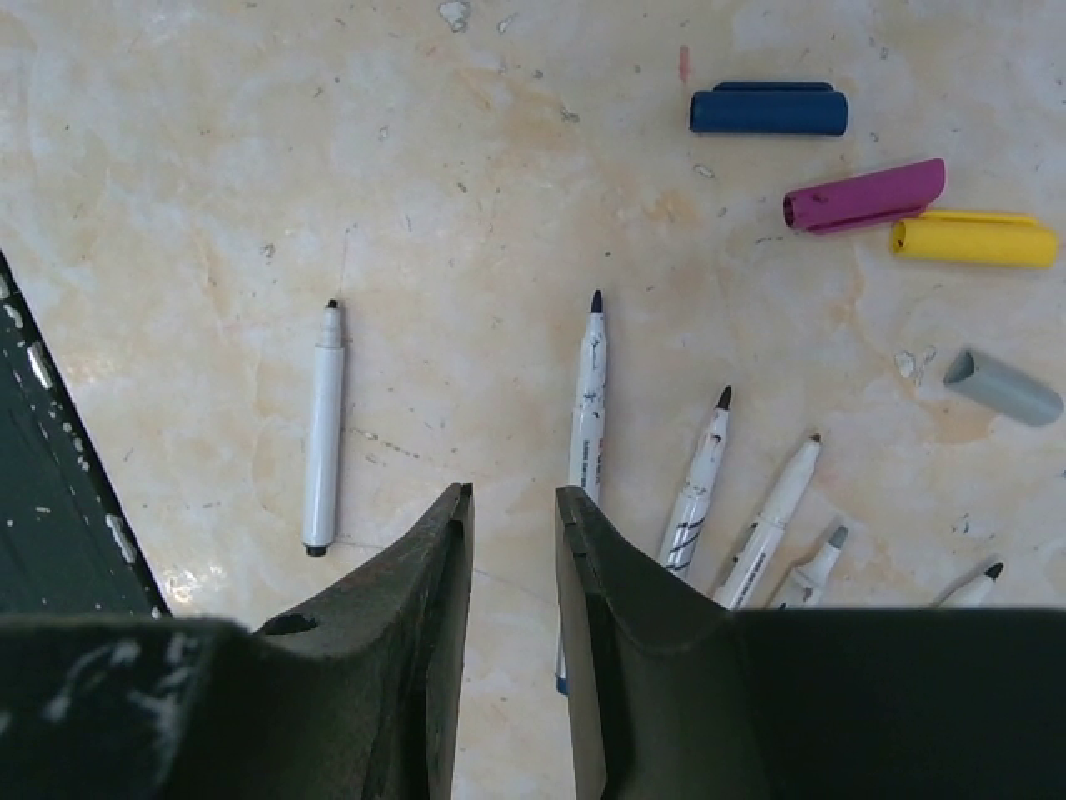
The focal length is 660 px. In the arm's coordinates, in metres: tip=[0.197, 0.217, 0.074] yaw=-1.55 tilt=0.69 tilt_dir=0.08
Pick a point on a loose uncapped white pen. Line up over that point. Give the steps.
Loose uncapped white pen: pixel (325, 425)
Where the gripper would land: (527, 430)
Gap right in the image ≈ -0.067 m
Gap up in the image ≈ -0.001 m
Image right, in the arm's axes = (cos(yaw), sin(yaw)) = (cos(-1.55), sin(-1.55)) = (0.021, -1.000)
Image up, in the arm's axes = (-sin(yaw), cos(yaw)) = (1.000, 0.021)
Move = gap right × image right + gap up × image up = -0.067 × (0.021, -1.000) + (-0.001) × (1.000, 0.021) = (-0.002, 0.067) m
New position = tip + move = (0.197, 0.217) + (-0.002, 0.067) = (0.195, 0.284) m
Distance to move = √((-0.002)² + 0.067²) = 0.067 m
Already lined up (within 0.02 m)? 0.067 ≥ 0.02, so no
